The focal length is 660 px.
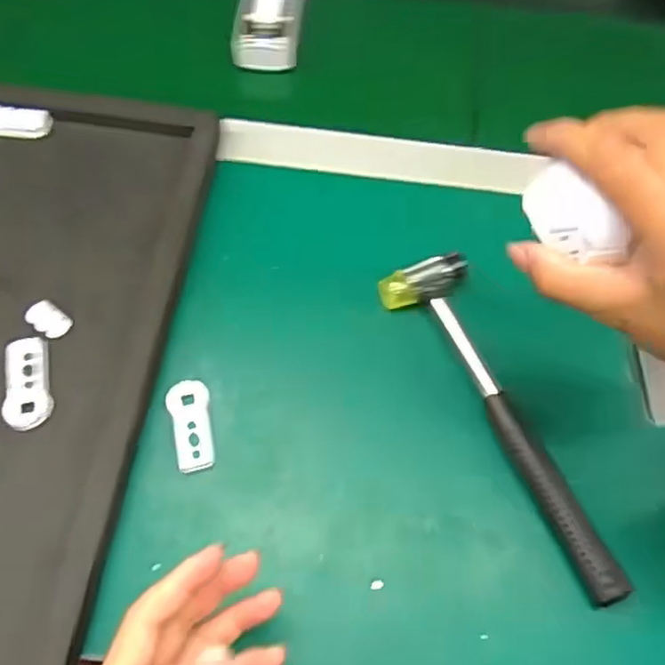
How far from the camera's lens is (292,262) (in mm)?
477

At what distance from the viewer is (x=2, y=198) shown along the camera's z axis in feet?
1.55

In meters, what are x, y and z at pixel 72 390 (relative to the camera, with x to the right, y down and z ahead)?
(-0.162, 0.036, 0.412)

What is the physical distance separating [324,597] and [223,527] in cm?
7.2

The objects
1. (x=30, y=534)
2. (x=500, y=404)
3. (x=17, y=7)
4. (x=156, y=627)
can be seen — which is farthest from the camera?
(x=17, y=7)

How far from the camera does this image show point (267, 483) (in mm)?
414

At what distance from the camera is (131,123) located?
1.634 ft

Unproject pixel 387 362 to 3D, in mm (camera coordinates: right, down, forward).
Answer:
(37, 20, 448)

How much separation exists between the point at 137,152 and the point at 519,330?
317 millimetres

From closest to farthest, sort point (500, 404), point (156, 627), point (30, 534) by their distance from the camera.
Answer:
point (156, 627) < point (30, 534) < point (500, 404)

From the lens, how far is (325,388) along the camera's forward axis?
438 mm

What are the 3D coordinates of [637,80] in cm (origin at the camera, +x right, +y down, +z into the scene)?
(30.1, -24.9, 65.3)

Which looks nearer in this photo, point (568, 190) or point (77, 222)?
point (568, 190)

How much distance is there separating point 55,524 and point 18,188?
24.4 cm

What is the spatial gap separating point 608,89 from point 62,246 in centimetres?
54.6

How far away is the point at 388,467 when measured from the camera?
0.42 m

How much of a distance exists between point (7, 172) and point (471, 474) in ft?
1.28

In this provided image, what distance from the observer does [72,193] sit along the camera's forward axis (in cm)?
47.2

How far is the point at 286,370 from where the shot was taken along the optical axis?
44.1 cm

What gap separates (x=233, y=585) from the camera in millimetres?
328

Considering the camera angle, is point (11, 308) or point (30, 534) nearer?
point (30, 534)

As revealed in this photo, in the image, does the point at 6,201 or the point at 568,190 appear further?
the point at 6,201

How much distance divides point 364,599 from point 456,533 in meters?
0.07
